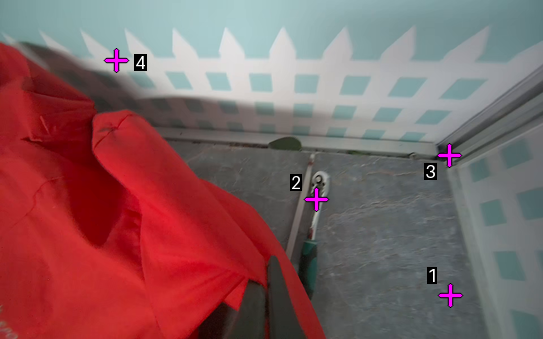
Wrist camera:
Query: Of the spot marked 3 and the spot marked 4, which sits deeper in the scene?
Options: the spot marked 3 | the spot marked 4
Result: the spot marked 3
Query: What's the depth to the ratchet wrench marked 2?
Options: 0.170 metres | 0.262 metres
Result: 0.262 metres
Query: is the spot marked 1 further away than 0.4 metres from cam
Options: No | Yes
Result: No
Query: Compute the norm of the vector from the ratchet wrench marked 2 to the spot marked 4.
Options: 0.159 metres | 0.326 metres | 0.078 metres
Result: 0.326 metres
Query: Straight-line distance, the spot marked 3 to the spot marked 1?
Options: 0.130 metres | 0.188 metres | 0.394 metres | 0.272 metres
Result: 0.188 metres
